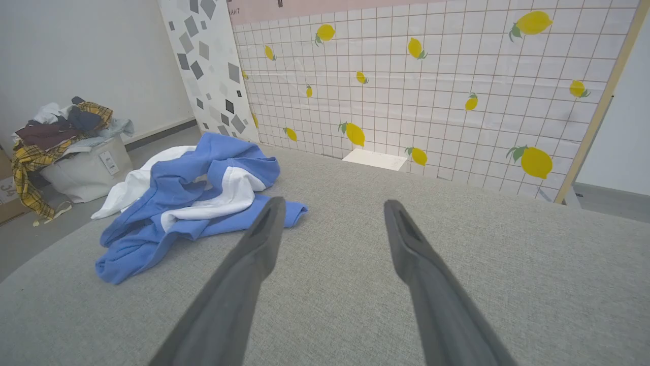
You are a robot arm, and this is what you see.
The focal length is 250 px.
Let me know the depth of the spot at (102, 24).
140.5 centimeters
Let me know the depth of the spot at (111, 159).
122.9 centimeters
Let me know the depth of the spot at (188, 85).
144.5 centimeters
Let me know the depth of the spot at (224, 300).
6.2 centimeters
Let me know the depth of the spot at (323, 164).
46.3 centimeters
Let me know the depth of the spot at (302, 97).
105.5 centimeters
